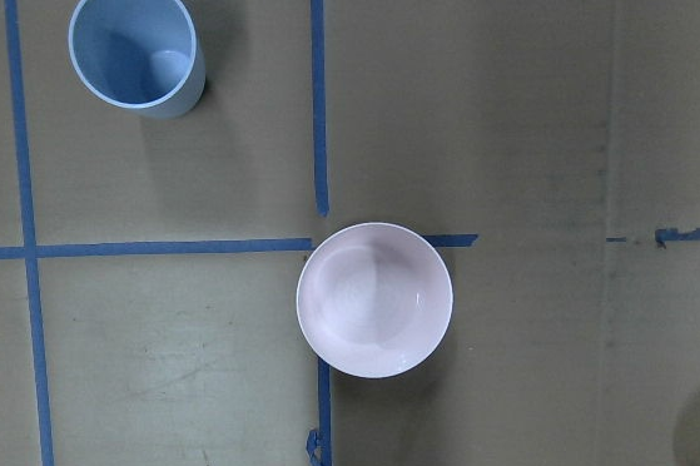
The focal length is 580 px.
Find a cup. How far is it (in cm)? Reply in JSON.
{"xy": [134, 46], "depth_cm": 43.7}
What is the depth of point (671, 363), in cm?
49.8
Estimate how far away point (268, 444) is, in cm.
50.3
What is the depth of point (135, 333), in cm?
48.8
